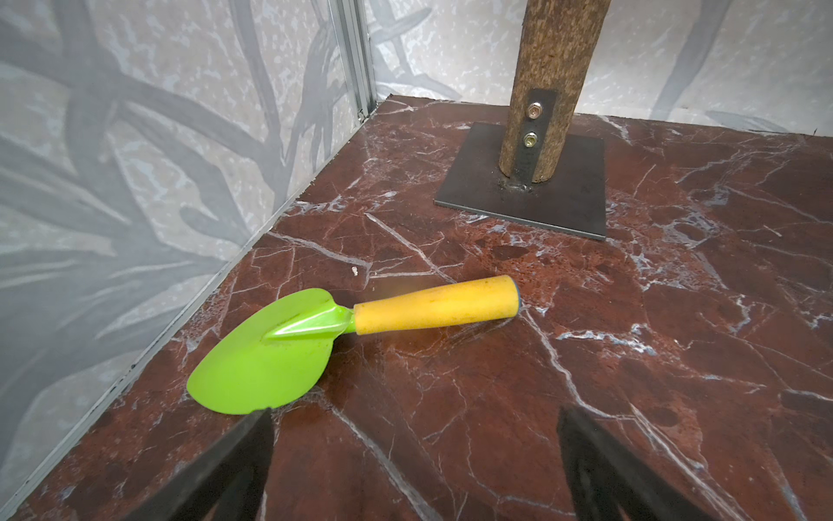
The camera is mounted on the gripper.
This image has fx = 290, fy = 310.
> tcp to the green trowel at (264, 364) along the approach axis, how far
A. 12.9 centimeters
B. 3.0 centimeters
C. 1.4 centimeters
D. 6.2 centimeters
D
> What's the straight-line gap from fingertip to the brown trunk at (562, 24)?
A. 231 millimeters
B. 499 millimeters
A
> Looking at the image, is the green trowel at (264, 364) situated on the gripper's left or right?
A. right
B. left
B
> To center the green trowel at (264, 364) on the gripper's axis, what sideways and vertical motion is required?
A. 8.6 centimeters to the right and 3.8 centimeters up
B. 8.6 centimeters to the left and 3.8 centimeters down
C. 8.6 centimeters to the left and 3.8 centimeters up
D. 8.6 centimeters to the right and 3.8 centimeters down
B
